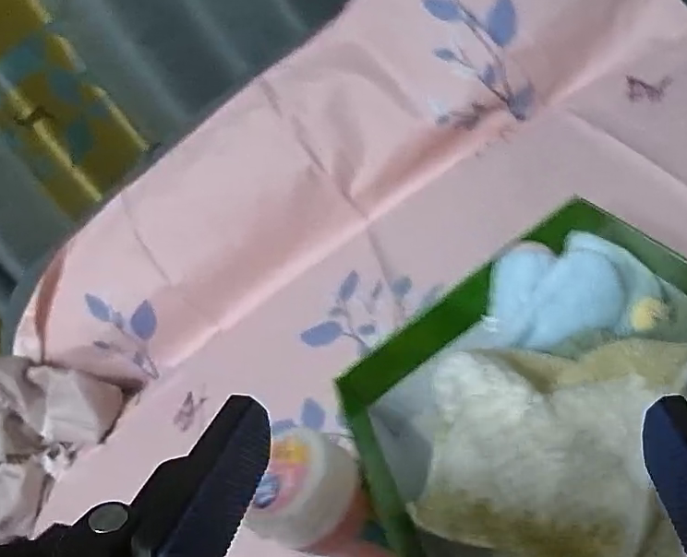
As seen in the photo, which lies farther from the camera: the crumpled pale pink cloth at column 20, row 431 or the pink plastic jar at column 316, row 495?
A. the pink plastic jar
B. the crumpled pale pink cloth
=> B. the crumpled pale pink cloth
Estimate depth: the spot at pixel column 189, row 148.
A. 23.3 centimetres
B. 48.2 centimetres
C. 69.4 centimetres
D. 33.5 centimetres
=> C. 69.4 centimetres
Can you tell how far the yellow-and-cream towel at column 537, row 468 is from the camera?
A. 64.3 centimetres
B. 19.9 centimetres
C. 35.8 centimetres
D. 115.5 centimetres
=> B. 19.9 centimetres
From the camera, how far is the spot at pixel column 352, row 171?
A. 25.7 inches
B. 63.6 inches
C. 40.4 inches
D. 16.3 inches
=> A. 25.7 inches
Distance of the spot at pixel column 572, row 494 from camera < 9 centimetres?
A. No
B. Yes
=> A. No
